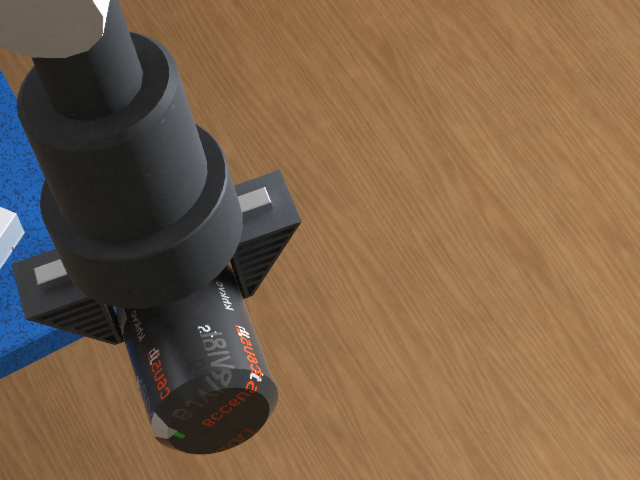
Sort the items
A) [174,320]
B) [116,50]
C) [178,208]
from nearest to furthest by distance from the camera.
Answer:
[116,50] < [178,208] < [174,320]

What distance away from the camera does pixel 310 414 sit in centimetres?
188.5

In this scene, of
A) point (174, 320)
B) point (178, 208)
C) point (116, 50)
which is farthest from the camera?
point (174, 320)

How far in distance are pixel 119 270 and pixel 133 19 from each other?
60.62 inches

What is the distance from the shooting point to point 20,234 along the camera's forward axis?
113.4 centimetres

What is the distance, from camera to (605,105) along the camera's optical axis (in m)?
2.078

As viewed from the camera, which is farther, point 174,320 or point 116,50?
point 174,320

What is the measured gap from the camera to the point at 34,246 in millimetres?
1133

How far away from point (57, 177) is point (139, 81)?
0.053m

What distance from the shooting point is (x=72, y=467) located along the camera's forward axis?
1871 mm

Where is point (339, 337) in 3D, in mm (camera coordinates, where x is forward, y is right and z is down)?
(1934, 23, 115)

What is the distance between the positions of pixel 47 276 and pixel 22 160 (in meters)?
0.444

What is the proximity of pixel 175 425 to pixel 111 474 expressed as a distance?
1152mm

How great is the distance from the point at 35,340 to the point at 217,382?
39.7 centimetres

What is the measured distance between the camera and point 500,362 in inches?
74.94

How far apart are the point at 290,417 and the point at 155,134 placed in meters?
1.251

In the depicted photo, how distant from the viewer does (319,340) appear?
193.3 centimetres

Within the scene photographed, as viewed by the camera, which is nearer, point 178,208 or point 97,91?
point 97,91

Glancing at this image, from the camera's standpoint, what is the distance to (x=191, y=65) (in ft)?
7.064

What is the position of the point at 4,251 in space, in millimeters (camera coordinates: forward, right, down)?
(1121, -216, 8)

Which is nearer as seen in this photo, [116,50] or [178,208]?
[116,50]

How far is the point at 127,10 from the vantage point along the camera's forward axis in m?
2.207

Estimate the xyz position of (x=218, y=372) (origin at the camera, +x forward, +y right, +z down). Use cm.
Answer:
(72.9, -4.5, 5.9)
